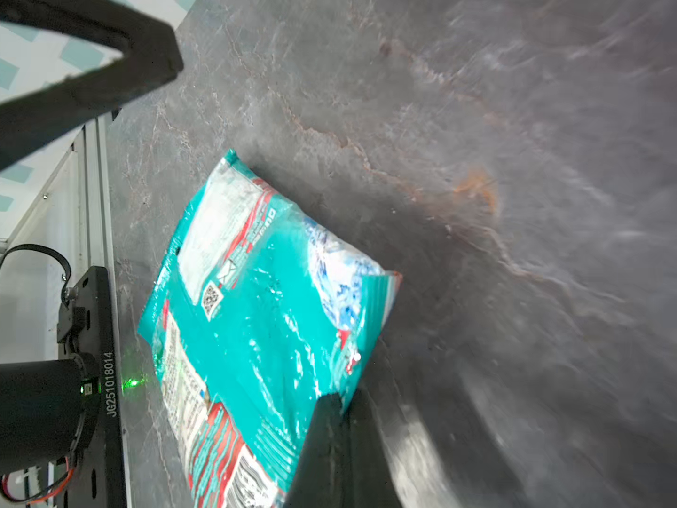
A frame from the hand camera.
In this image, is point (33,386) over 0.4 m away from the camera?
1) Yes 2) No
-> 2)
Range to point (254,88)?
1) 0.113 m 2) 0.391 m 3) 0.210 m
-> 3)
is point (594,96) more distant from the lens than point (19,424)
1) Yes 2) No
-> 2)
